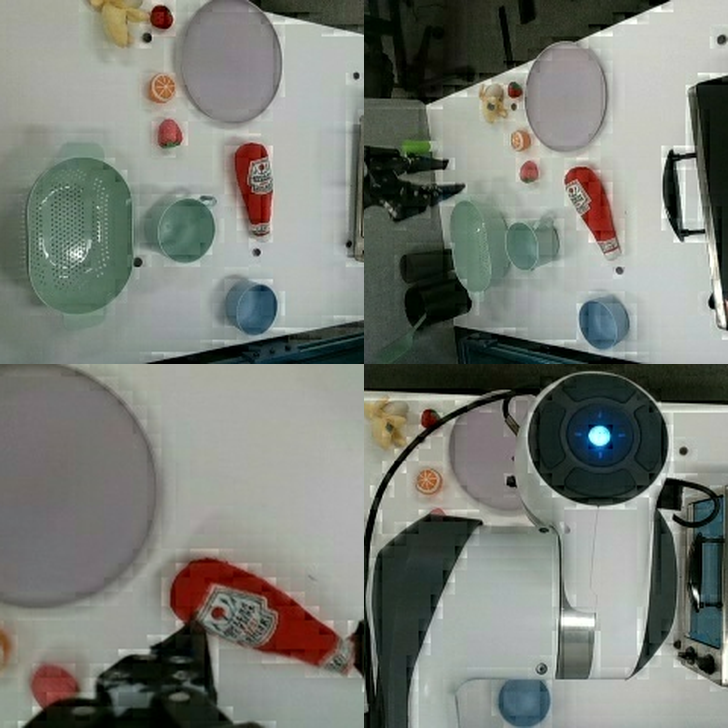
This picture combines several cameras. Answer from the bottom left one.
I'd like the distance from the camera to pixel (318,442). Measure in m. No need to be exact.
0.57 m.
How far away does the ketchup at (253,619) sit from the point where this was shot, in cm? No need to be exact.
53 cm.
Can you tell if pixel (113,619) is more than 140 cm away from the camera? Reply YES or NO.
NO.
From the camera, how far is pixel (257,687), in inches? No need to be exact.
22 in.
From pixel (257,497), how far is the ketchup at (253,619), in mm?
124 mm.
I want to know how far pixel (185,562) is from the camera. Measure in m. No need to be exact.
0.57 m.
